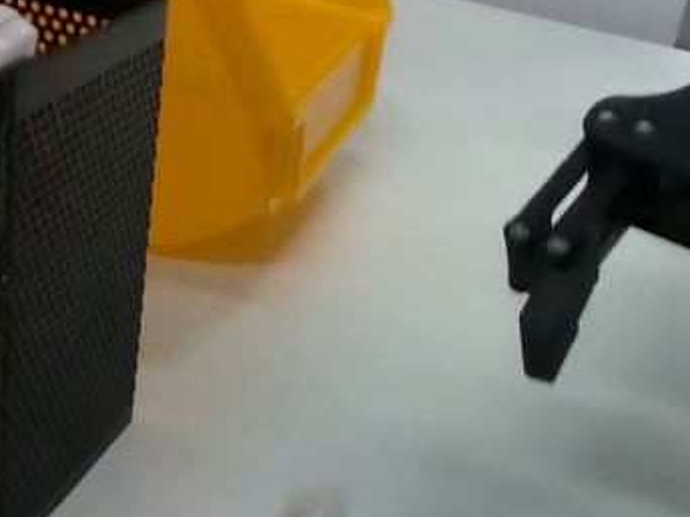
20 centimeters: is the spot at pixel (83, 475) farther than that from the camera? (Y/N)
Y
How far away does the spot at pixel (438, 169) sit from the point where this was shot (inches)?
Looks like 20.2 inches.
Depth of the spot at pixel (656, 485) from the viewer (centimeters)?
Maybe 32.4 centimeters.
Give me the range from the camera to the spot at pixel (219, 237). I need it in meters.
The depth is 0.421 meters.
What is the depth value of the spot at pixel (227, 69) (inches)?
Roughly 14.0 inches.
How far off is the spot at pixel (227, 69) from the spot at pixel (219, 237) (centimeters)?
About 8.0 centimeters apart.
